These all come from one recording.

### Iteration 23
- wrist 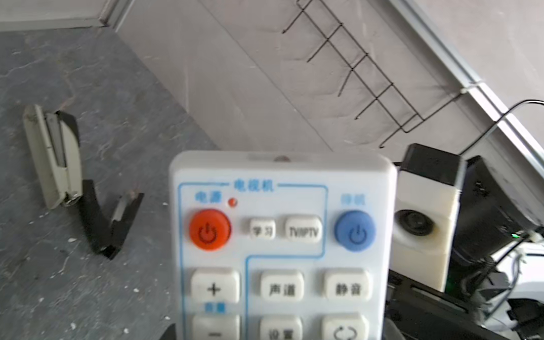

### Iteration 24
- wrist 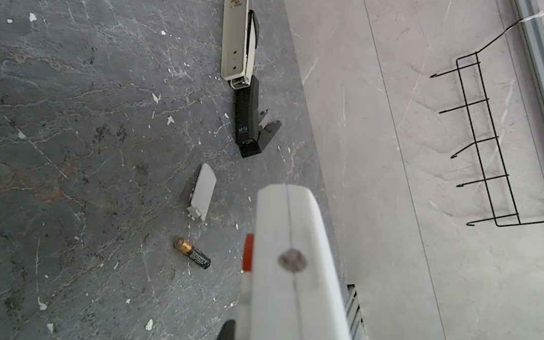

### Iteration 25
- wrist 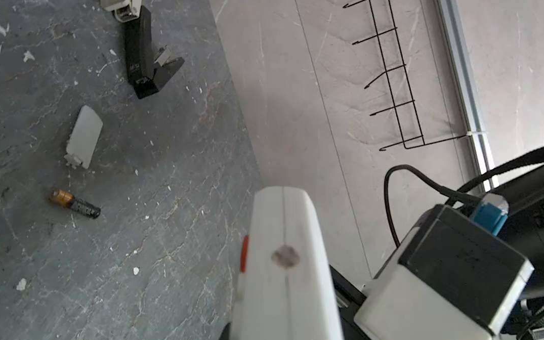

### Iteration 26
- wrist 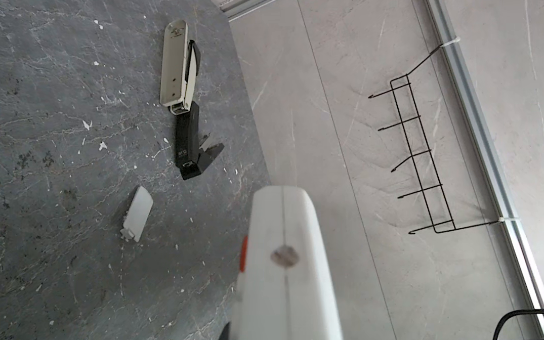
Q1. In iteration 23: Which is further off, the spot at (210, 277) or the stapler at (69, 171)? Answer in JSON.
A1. {"estimate": "stapler at (69, 171)"}

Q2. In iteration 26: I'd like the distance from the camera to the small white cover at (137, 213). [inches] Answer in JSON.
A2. {"estimate_in": 14.4}

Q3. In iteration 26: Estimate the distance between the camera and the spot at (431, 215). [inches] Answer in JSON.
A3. {"estimate_in": 30.1}

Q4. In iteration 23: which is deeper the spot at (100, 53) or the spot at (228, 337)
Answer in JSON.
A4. {"estimate": "spot at (100, 53)"}

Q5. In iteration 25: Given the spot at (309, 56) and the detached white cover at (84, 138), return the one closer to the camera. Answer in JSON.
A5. {"estimate": "detached white cover at (84, 138)"}

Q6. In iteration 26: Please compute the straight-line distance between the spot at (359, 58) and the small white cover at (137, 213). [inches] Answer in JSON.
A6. {"estimate_in": 25.2}

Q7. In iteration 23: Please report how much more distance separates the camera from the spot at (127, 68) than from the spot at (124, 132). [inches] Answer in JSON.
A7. {"estimate_in": 4.3}

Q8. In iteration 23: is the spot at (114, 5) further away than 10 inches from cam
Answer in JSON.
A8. {"estimate": true}

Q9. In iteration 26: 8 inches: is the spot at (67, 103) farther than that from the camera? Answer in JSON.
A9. {"estimate": true}

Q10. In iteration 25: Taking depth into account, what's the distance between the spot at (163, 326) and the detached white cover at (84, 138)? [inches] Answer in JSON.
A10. {"estimate_in": 7.7}

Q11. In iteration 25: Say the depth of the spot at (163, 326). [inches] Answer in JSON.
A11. {"estimate_in": 14.5}

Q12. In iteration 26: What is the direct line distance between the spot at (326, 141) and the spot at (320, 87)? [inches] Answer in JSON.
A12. {"estimate_in": 5.0}

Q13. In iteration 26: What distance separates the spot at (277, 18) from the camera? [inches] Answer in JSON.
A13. {"estimate_in": 34.1}

